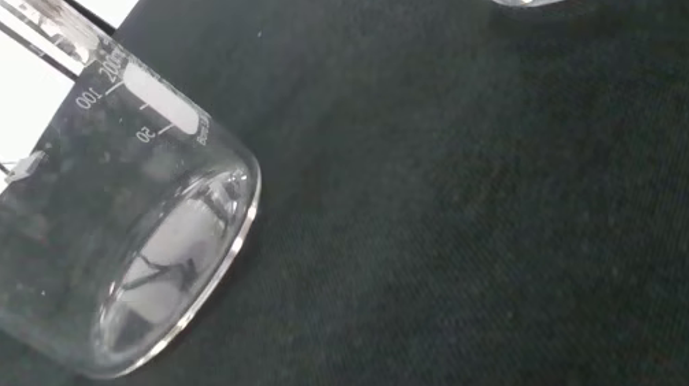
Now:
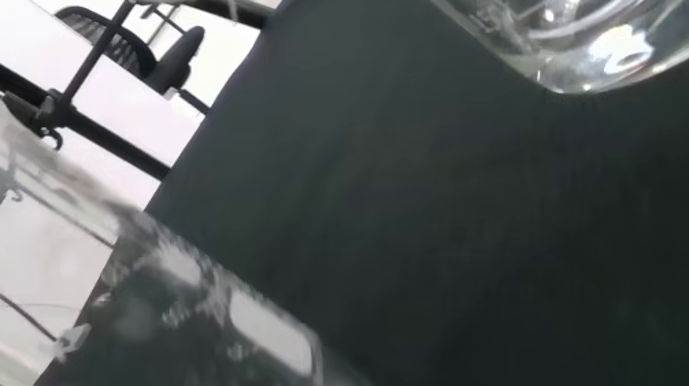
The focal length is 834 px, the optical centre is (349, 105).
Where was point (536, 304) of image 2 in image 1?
[386, 82]
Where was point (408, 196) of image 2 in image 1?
[310, 18]
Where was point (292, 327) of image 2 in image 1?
[185, 101]
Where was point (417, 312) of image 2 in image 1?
[299, 103]
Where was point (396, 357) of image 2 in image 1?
[278, 138]
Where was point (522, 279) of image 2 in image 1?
[380, 67]
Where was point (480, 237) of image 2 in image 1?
[357, 41]
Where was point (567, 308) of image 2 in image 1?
[407, 81]
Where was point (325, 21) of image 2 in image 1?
out of view
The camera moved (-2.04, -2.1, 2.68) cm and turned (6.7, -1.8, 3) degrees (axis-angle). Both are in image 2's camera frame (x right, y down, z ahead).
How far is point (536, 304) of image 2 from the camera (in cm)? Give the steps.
Match in image 1: (386, 82)
Lens distortion: small
Corrected for the turn = (386, 82) rotated by (-6.7, 1.8, -3) degrees = (414, 177)
Shift in y = 177 - 304 = -127 px
Pixels from centre = 177 - 105 = 72 px
Depth = (focal length * move down - pixels from centre * move ahead) / shift = (834 * (-2.1) - 72 * 2.68) / (-127) = (-1751.4 - 192.96) / (-127) = -1944.36 / (-127) = 15.3 cm
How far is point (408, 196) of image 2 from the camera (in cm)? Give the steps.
Match in image 1: (310, 18)
Lens distortion: small
Corrected for the turn = (310, 18) rotated by (-6.7, 1.8, -3) degrees = (334, 117)
Shift in y = 117 - 196 = -79 px
Pixels from centre = 117 - 105 = 12 px
Depth = (focal length * move down - pixels from centre * move ahead) / shift = (834 * (-2.1) - 12 * 2.68) / (-79) = (-1751.4 - 32.16) / (-79) = -1783.56 / (-79) = 22.6 cm
